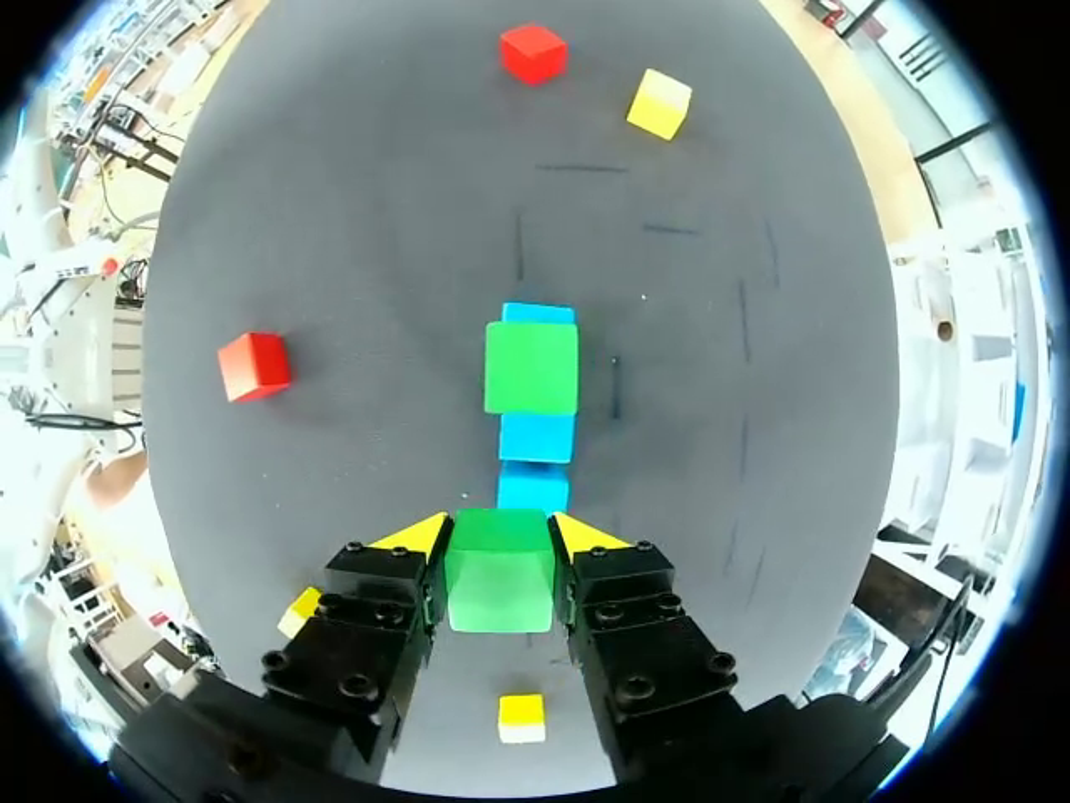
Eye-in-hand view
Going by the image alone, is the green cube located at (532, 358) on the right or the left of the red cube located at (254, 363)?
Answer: Right
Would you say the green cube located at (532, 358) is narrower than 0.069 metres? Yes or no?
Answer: Yes
